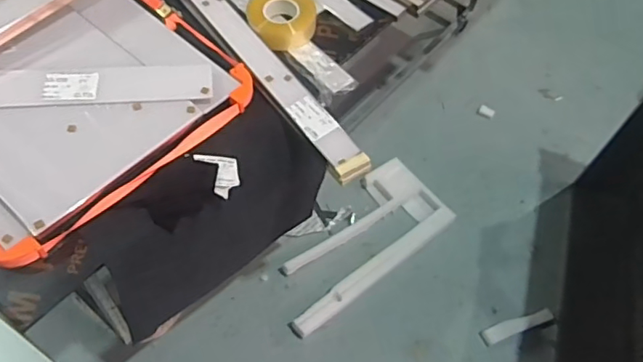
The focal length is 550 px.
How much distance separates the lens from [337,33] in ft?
4.47

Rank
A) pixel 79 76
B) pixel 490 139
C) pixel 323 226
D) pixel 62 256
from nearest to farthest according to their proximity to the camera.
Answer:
pixel 62 256 < pixel 79 76 < pixel 323 226 < pixel 490 139

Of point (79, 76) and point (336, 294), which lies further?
point (336, 294)

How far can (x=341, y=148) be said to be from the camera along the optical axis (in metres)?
1.11

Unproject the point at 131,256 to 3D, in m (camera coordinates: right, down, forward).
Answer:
(-0.360, 0.145, 1.022)

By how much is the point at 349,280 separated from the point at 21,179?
1.03 metres

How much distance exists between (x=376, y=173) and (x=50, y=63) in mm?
1142

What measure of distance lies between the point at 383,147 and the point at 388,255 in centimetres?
48.4

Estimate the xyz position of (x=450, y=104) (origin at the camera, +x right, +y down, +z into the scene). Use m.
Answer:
(0.510, -0.302, 2.216)

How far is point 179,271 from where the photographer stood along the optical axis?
1168 millimetres

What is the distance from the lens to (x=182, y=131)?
3.577 ft

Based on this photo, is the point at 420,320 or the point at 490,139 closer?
the point at 420,320

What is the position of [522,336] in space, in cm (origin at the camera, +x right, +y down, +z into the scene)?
(60.4, 47.0, 165.3)

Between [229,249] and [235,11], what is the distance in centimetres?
55.1

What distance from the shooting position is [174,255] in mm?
1114

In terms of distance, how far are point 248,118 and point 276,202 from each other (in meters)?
0.22

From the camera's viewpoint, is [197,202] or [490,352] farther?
[490,352]

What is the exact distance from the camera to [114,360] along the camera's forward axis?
60.92 inches

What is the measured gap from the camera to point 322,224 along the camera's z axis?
185.2 centimetres

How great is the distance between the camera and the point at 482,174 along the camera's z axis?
6.299 ft

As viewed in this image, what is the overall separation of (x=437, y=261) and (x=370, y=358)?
0.40 m

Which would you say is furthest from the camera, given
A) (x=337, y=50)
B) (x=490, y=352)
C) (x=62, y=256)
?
(x=490, y=352)

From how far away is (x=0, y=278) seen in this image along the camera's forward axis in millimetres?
931
